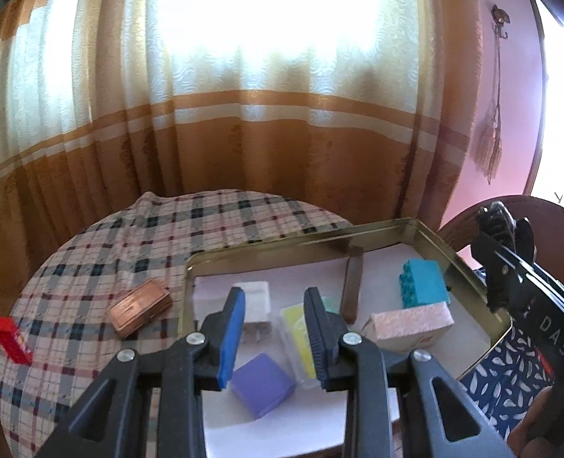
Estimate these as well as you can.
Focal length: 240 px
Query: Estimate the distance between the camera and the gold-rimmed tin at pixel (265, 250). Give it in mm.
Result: I'd say 247 mm.
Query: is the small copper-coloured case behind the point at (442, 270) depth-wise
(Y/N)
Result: N
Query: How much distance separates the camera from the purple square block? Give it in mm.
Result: I'd say 139 mm.
